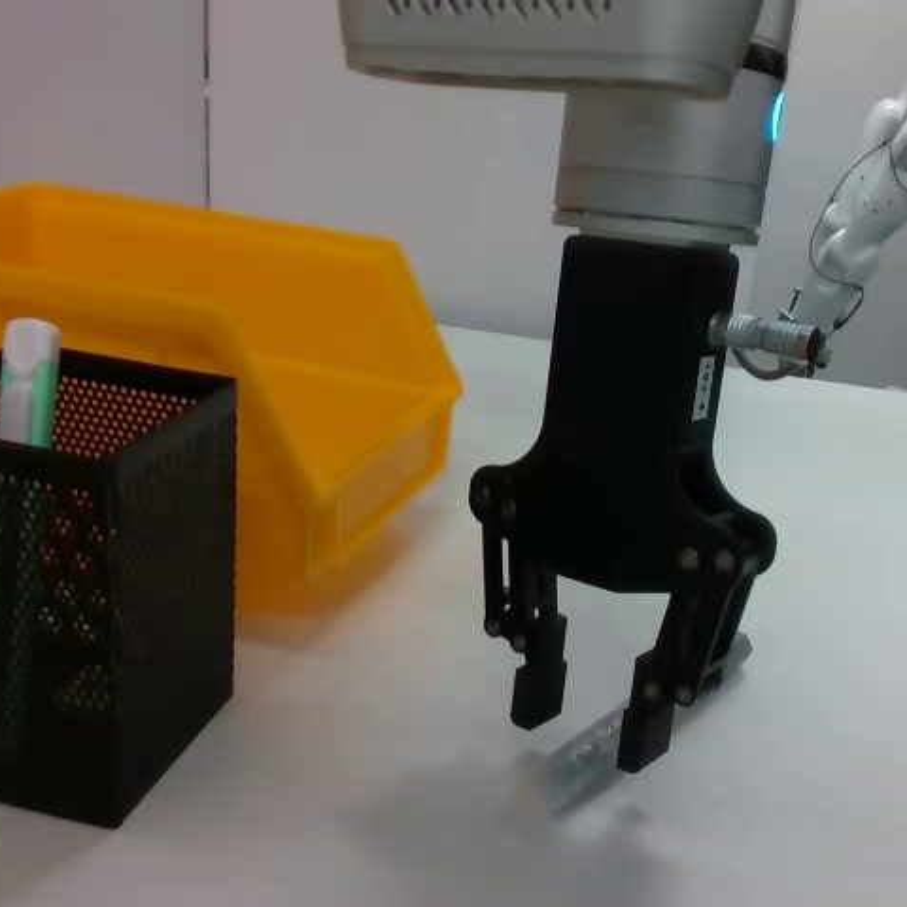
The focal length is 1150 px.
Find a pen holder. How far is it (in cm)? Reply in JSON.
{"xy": [89, 548], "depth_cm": 28.5}
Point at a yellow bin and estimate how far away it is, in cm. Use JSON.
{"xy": [322, 325], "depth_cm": 50.3}
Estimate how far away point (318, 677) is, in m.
0.392
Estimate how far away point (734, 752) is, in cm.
37.4
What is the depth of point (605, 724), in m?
0.359
